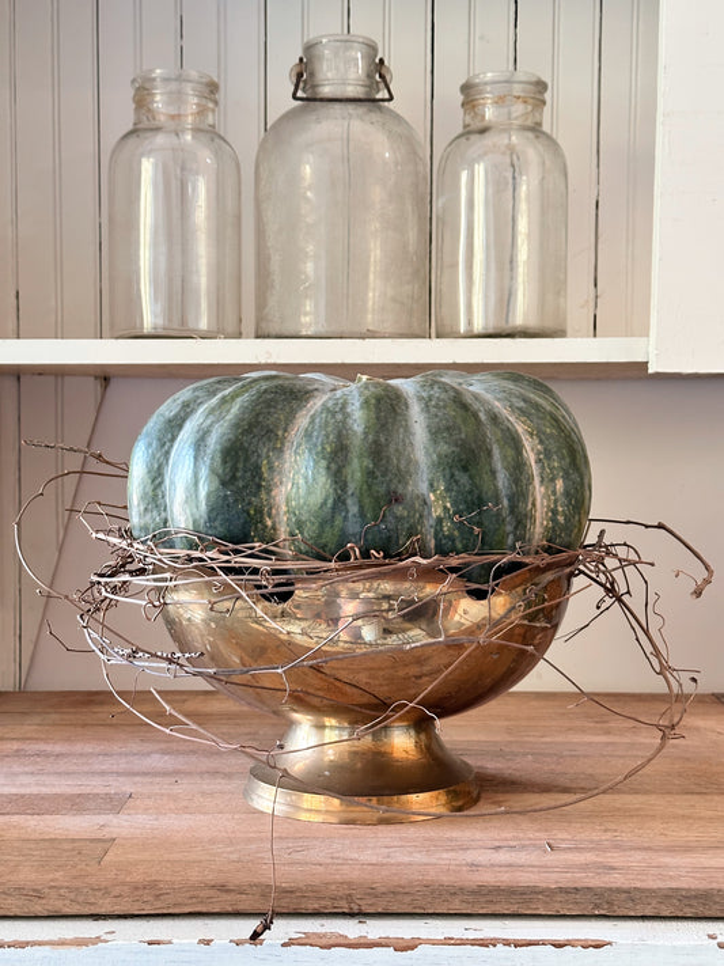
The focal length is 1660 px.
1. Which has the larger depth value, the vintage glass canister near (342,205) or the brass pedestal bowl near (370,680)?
The vintage glass canister
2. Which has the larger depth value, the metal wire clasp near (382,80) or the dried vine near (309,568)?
The metal wire clasp
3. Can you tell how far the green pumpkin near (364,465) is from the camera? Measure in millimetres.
1081 millimetres
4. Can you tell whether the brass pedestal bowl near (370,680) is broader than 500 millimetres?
No
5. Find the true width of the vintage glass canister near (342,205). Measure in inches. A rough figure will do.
6 inches
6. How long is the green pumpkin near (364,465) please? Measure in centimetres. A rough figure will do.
30 centimetres
